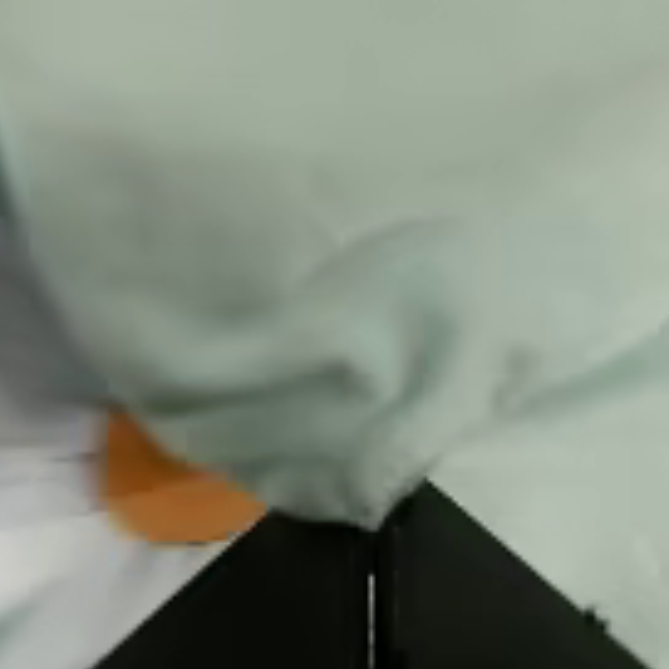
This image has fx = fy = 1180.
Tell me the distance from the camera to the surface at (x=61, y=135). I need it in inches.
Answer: 4.9
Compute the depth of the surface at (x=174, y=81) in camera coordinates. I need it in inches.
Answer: 5.0
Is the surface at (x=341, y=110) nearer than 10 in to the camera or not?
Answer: yes
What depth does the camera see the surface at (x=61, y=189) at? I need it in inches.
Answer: 5.0
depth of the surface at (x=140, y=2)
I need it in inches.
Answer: 4.7
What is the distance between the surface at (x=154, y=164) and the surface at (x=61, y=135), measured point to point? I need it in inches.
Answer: 0.5
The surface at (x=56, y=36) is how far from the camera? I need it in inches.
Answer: 4.6
